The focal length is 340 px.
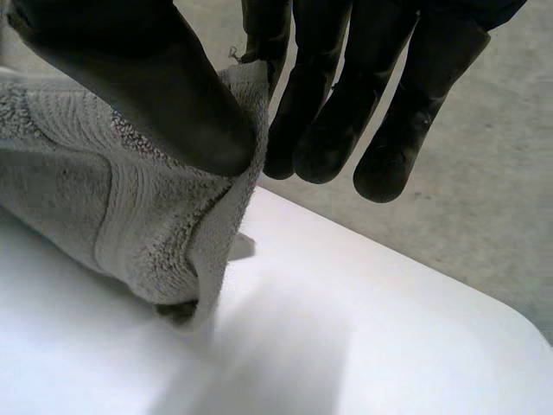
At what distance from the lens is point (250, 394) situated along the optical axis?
0.912ft

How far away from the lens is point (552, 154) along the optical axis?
1.661ft

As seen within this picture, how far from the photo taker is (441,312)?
1.591ft

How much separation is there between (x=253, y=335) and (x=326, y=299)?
0.129 metres

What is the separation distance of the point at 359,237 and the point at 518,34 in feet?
1.264

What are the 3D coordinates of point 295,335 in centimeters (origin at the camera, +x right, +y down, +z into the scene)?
(2.4, 13.8, 35.9)

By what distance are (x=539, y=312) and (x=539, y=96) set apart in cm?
34.6

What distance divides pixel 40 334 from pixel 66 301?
0.120ft

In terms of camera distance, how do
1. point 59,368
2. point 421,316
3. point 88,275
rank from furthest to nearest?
point 421,316 > point 88,275 > point 59,368

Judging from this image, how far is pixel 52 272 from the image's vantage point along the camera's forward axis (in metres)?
0.312

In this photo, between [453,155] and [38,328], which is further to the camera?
[453,155]

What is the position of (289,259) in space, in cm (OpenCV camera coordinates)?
(2.2, 7.7, 47.7)

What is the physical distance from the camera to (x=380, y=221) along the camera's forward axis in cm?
60.7

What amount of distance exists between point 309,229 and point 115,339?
355 mm

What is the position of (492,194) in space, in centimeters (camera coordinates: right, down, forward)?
(35.3, -1.6, 54.2)

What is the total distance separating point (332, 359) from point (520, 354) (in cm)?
28.4

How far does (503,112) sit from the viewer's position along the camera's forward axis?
514 millimetres

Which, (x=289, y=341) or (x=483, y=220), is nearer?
(x=289, y=341)

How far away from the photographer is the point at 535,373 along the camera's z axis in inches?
16.29

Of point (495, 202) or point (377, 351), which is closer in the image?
point (377, 351)

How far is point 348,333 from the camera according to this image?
38.8cm

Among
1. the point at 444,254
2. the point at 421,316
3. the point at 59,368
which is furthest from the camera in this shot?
the point at 444,254

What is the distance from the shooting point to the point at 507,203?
0.538 meters
